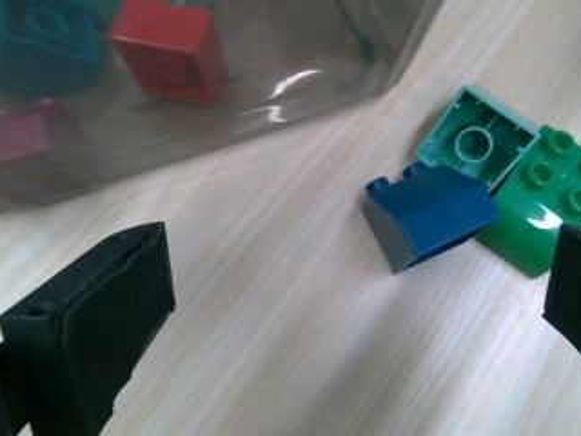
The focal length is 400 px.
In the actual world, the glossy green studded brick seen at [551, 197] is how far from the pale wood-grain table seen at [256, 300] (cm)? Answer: About 11.3 cm, straight-line.
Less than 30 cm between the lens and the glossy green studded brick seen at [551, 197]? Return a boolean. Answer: True
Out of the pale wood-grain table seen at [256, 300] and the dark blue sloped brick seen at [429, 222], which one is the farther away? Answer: Probably the pale wood-grain table.
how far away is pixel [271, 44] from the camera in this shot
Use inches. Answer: It's about 7.2 in away.
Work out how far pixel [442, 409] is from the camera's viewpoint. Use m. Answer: Close to 0.131 m.
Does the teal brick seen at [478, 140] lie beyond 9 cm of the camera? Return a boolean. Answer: True
